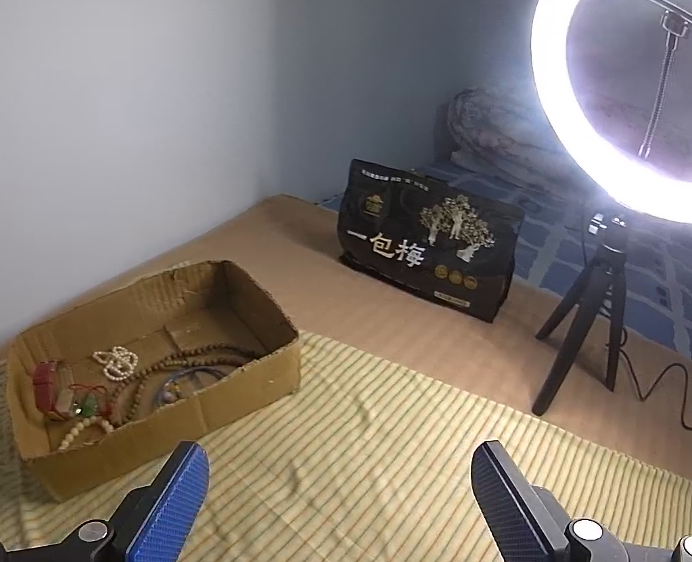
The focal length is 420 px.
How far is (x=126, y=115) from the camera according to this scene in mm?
470

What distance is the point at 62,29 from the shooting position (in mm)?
344

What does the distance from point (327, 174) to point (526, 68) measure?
0.87 m

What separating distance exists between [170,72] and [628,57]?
54.2 cm

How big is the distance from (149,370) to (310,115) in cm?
56.8

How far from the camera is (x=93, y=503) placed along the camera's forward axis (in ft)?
0.82

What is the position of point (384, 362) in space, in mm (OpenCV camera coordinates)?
(39, 82, 412)

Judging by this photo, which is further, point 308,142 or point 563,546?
point 308,142

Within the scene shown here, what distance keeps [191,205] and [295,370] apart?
38.3cm

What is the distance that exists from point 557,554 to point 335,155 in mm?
858

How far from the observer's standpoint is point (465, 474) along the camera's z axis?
11.88 inches

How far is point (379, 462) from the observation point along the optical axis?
1.018 ft

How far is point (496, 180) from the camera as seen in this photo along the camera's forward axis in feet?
3.59

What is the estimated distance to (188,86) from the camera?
52.9 cm

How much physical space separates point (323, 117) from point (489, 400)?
2.050 ft

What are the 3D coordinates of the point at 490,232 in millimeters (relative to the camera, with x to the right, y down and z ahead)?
(165, -59, 458)

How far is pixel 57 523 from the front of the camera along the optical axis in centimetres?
22.7

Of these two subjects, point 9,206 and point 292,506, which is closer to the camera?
point 292,506

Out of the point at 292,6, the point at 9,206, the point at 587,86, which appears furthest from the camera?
the point at 292,6

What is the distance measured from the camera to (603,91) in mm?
285

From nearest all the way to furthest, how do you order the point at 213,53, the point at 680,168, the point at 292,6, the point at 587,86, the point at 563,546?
the point at 563,546 < the point at 680,168 < the point at 587,86 < the point at 213,53 < the point at 292,6

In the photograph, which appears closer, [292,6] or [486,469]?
[486,469]

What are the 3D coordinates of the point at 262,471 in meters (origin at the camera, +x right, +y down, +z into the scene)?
(-0.066, 0.148, 0.297)
